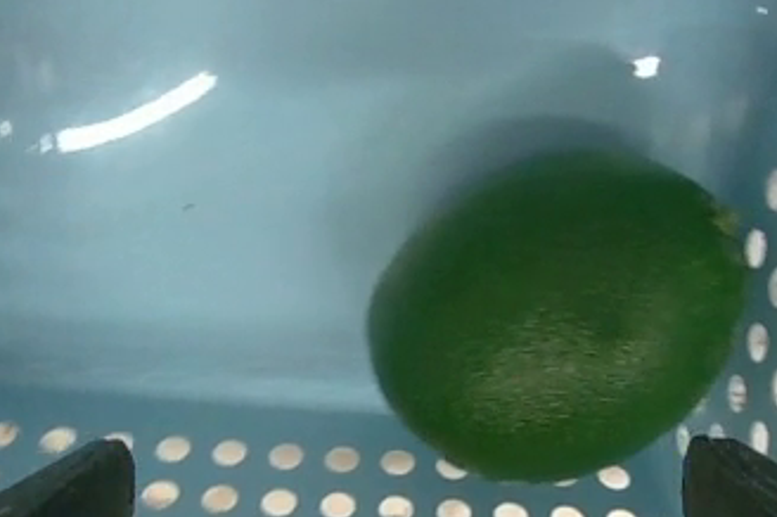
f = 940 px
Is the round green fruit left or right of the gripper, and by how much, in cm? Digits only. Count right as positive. 2.8
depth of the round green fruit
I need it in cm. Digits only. 18.3
